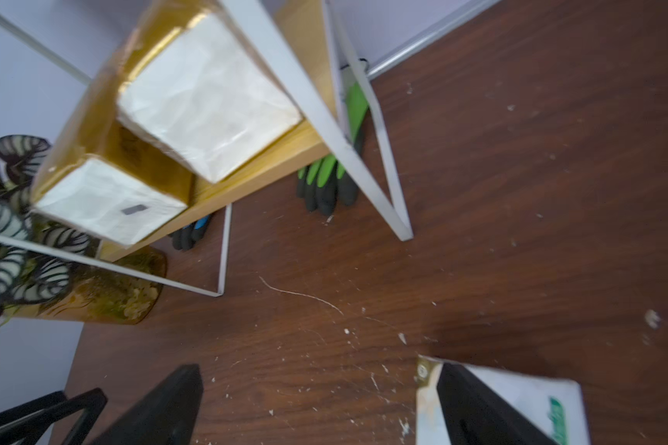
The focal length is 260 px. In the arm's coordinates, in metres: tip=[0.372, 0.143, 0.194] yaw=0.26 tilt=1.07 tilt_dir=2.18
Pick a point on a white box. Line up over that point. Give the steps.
White box: pixel (560, 404)
Going straight down, the gripper lands at: (420, 385)
Offset right in the picture ≈ 0.084 m
Offset up in the picture ≈ -0.010 m
Picture right, in the arm's axes = (cos(yaw), sin(yaw)) = (cos(0.26), sin(0.26)) = (0.966, 0.257)
Picture up, in the arm's axes = (-sin(yaw), cos(yaw)) = (-0.257, 0.966)
Move = offset right × picture right + offset up × picture up = 0.084 × (0.966, 0.257) + (-0.010) × (-0.257, 0.966) = (0.084, 0.012) m
Goal = tip + move = (0.372, 0.143) + (0.084, 0.012) = (0.456, 0.155) m
Length of the move = √(0.084² + 0.012²) = 0.085 m
Lined up already (within 0.02 m)? 0.085 ≥ 0.02, so no
